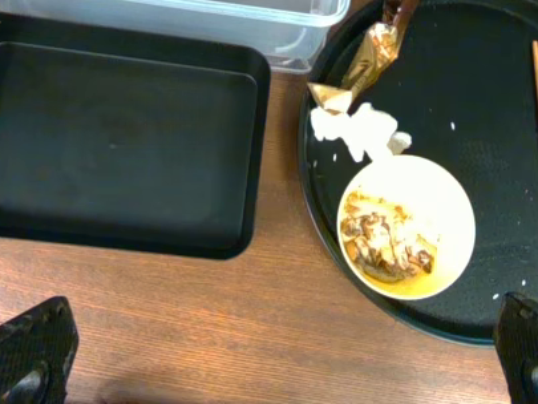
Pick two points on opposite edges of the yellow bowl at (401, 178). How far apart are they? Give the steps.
Actual size ≈ 12.3 cm
Edges: (405, 156), (405, 299)
Size in pixels = 299 - 156 = 143 px
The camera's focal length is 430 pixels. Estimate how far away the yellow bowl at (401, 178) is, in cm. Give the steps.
Depth = focal length · actual size / size in pixels = 430 · 12.3 / 143 = 37.0 cm
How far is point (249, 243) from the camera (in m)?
0.372
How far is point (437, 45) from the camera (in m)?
0.451
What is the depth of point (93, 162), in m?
0.391
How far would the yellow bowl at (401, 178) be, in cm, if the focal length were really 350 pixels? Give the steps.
Depth = focal length · actual size / size in pixels = 350 · 12.3 / 143 = 30.1 cm
